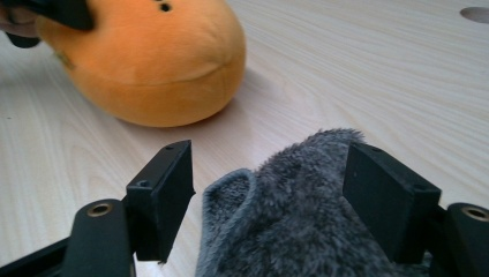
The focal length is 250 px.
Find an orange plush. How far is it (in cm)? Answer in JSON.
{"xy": [155, 65], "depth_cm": 15.8}
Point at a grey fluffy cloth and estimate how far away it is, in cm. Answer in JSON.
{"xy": [284, 229], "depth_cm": 12.4}
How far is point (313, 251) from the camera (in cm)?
10.2
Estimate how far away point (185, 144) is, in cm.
9.5
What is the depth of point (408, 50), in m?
0.27
